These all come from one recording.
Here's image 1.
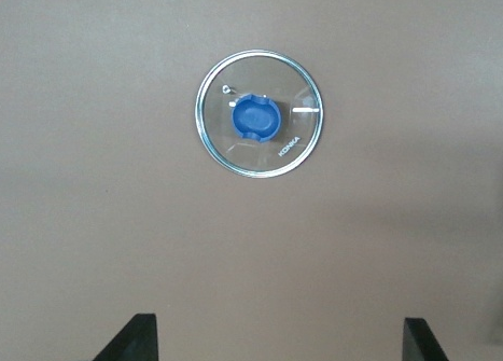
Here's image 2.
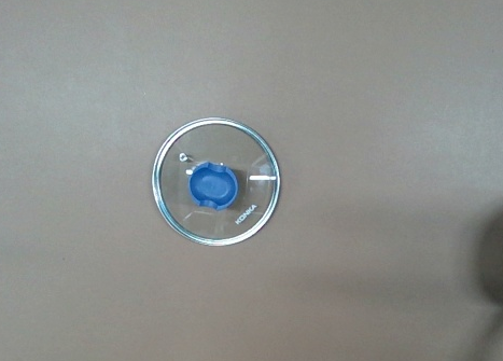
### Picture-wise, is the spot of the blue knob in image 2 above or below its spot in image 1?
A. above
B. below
B.

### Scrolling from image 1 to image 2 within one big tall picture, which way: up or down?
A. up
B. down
A.

